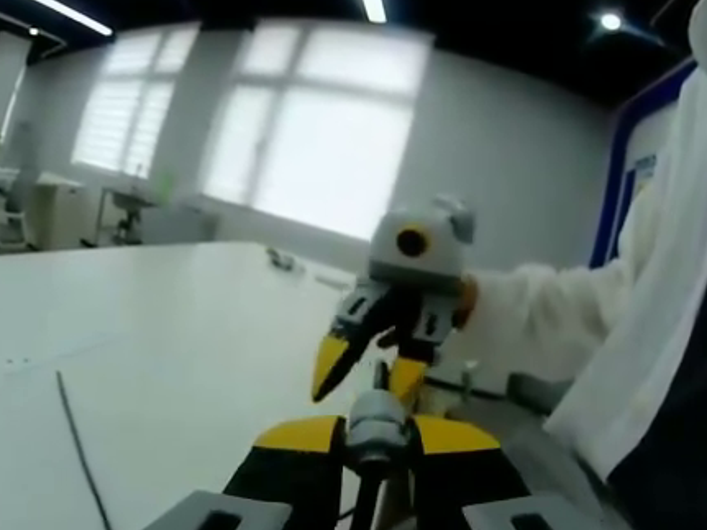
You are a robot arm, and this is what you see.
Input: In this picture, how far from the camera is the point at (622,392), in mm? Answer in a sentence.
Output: Measured from the camera, the point at (622,392) is 187 mm away.
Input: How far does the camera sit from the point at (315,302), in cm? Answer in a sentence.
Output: From where the picture was taken, the point at (315,302) is about 128.8 cm away.
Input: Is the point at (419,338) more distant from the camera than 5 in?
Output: yep
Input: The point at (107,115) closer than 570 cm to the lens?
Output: yep
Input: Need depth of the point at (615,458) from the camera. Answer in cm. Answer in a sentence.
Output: Along the camera's viewing axis, the point at (615,458) is 16.2 cm out.
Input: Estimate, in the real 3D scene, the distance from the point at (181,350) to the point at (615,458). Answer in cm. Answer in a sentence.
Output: In the real scene, the point at (181,350) and the point at (615,458) are separated by 72.2 cm, point to point.
